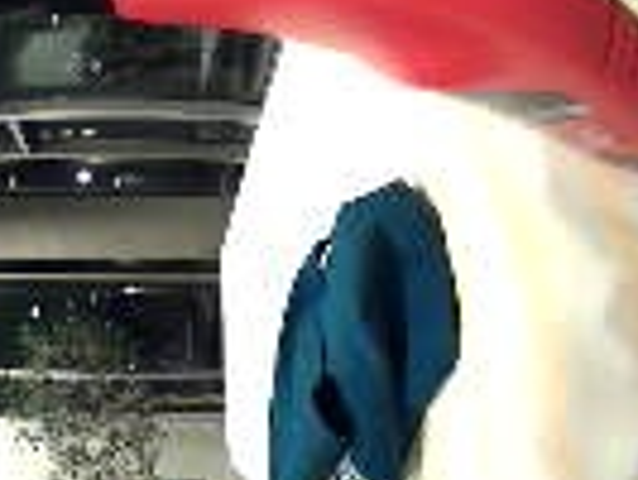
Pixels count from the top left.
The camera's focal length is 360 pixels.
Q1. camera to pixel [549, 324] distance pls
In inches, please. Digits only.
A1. 7.6

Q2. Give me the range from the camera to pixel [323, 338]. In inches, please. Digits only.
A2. 12.8

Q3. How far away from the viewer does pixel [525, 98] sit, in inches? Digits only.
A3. 3.9

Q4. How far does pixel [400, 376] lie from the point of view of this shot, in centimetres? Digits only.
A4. 27.6

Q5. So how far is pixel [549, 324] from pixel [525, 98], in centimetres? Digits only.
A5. 14.7

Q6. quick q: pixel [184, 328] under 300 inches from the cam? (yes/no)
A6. Yes

